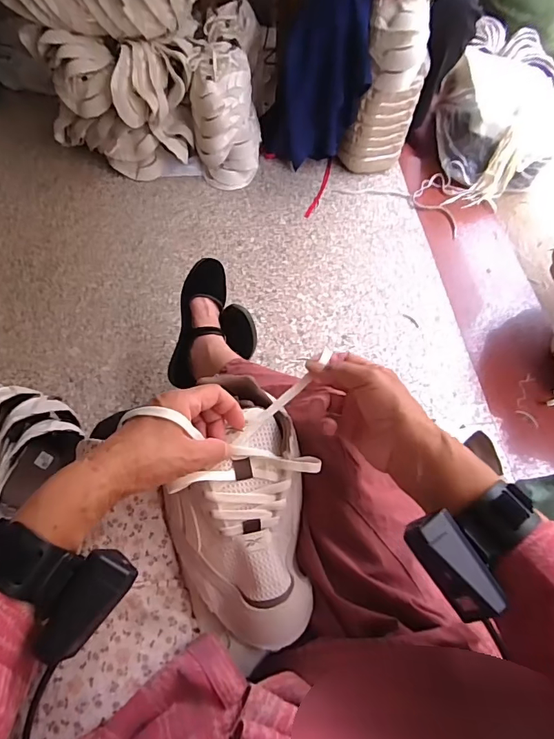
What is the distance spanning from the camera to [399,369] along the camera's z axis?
0.950 m

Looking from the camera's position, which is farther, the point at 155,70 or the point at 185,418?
the point at 155,70

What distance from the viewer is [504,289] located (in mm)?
1111

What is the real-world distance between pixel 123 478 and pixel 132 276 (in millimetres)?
841

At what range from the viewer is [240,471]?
0.390 m

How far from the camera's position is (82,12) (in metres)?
1.020

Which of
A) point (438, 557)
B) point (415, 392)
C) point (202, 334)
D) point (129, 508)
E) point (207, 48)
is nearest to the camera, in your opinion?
point (438, 557)

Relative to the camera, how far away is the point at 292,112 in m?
1.157

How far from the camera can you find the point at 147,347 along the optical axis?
969 millimetres

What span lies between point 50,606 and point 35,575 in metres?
0.025

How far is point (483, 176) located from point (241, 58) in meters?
0.716

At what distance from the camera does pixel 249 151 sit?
1.219m

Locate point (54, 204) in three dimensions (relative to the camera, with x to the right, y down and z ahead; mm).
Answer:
(-594, -440, 1157)

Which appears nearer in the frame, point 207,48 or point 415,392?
point 415,392

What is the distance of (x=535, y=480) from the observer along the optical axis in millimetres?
780

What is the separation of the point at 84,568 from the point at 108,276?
0.892 meters

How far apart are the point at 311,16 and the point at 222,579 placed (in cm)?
116.8

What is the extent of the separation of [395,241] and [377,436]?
0.912 metres

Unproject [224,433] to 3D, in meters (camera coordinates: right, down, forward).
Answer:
(-0.048, 0.058, 0.404)

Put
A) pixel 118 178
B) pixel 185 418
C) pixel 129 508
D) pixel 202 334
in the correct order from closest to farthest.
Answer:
pixel 185 418 < pixel 129 508 < pixel 202 334 < pixel 118 178

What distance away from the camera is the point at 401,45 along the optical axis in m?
0.970

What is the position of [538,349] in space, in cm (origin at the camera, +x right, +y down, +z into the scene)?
(58.6, -4.4, 101.6)

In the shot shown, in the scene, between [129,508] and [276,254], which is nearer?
[129,508]
